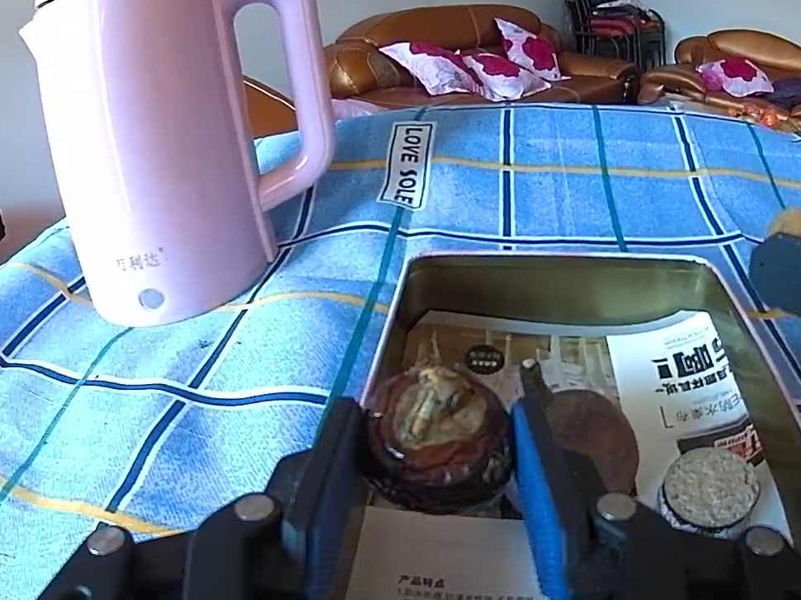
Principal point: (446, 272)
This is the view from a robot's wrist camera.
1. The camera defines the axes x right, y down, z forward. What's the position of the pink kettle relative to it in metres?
-0.157, -0.111, 0.220
